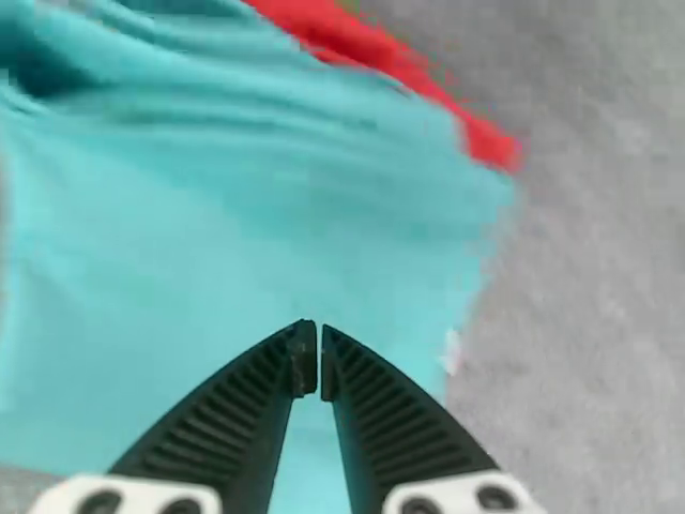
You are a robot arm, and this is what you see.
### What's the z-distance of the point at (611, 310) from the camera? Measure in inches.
approx. 9.3 in

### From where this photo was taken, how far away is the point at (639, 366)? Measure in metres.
approx. 0.251 m

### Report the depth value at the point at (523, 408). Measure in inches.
approx. 9.5 in

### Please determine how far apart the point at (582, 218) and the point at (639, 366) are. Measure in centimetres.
approx. 9.2 cm

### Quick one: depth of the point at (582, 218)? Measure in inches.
approx. 8.6 in

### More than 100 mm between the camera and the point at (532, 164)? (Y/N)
Y

